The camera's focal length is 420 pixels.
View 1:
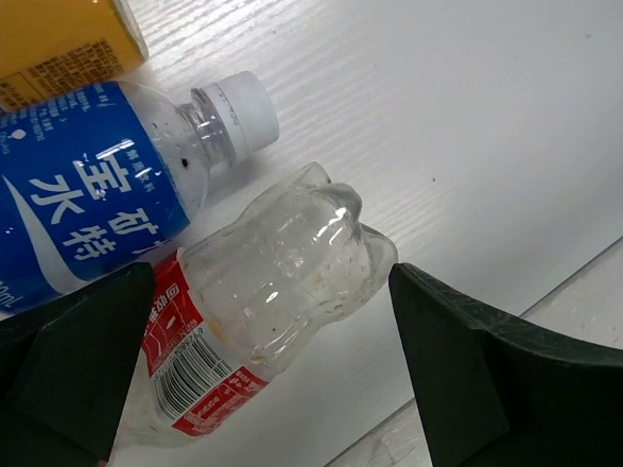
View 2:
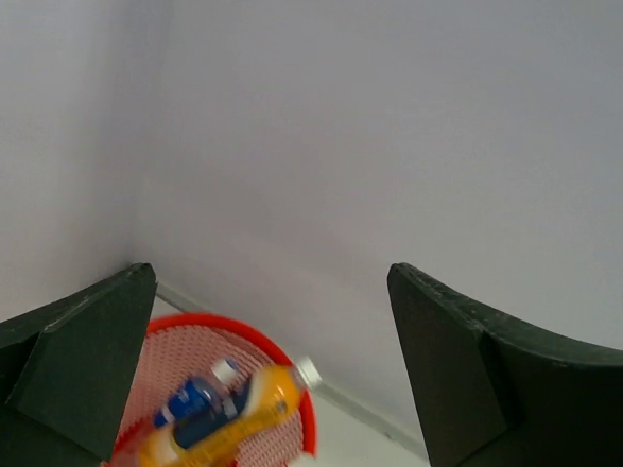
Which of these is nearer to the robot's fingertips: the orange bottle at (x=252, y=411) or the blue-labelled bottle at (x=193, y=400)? the orange bottle
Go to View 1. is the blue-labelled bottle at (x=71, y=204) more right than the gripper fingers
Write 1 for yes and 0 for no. 0
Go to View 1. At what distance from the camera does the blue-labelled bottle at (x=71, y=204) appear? 12.0 cm
